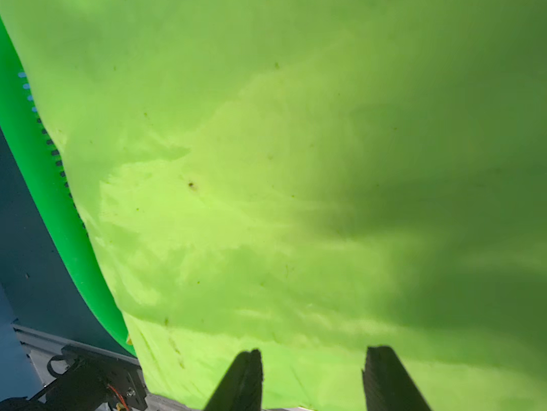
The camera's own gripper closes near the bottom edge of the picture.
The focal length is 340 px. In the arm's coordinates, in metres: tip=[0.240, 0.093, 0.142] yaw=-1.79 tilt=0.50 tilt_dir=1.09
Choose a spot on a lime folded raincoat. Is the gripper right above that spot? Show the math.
Lime folded raincoat: pixel (345, 130)
Going straight down, the gripper lands at: (349, 334)
Offset right in the picture ~ -0.004 m
Offset up in the picture ~ 0.061 m
Picture right, in the arm's axes = (cos(yaw), sin(yaw)) = (cos(-1.79), sin(-1.79)) = (-0.217, -0.976)
Picture up, in the arm's axes = (-sin(yaw), cos(yaw)) = (0.976, -0.217)
Move = offset right * picture right + offset up * picture up = -0.004 * (-0.217, -0.976) + 0.061 * (0.976, -0.217) = (0.060, -0.009) m
Goal = tip + move = (0.240, 0.093) + (0.060, -0.009) = (0.300, 0.084) m
Distance to move = sqrt(0.060**2 + (-0.009)**2) = 0.061 m
Lined up (within 0.02 m)? 0.061 >= 0.02, so no
